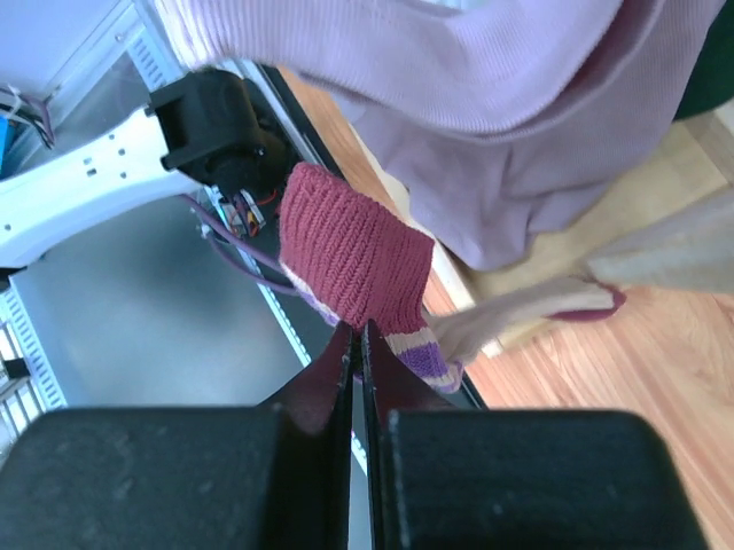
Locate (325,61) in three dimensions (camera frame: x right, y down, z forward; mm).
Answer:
(-9, -54, 113)

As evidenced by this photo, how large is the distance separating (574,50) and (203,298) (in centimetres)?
45.0

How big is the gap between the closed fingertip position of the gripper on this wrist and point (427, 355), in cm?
2.9

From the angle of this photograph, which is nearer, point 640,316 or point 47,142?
point 640,316

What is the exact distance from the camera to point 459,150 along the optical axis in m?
0.332

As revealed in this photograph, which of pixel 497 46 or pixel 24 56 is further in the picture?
pixel 24 56

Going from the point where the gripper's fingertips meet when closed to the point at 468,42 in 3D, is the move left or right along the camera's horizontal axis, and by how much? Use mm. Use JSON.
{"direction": "right", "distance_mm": 40}

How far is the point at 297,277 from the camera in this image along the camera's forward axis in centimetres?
15.0

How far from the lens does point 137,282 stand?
544mm

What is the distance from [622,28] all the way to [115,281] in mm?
575

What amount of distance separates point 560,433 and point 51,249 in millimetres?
719

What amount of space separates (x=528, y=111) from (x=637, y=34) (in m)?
0.060

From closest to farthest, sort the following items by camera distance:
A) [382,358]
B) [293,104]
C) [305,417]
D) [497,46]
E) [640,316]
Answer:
1. [305,417]
2. [382,358]
3. [497,46]
4. [640,316]
5. [293,104]

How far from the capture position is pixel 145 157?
1.120 feet

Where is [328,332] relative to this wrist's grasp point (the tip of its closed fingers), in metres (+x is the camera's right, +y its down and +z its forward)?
(-0.032, 0.040, 0.299)

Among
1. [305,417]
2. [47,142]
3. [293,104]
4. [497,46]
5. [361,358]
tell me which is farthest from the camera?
[47,142]

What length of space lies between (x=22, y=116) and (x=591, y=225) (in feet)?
2.271

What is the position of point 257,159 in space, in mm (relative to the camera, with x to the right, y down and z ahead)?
(-87, -95, 371)

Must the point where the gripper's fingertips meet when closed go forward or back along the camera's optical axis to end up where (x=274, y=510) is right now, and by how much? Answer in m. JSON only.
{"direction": "back", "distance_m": 0.113}

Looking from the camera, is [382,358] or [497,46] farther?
[497,46]

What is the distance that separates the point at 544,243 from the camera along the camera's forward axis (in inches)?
14.88

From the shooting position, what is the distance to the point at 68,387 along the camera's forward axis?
58.5 centimetres

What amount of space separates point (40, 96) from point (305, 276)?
25.53 inches

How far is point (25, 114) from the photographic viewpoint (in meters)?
0.579

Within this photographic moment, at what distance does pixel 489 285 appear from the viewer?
0.394 metres

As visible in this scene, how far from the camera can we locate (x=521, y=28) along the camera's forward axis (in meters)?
0.163

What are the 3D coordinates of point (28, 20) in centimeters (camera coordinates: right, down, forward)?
(-38.7, -29.4, 51.0)
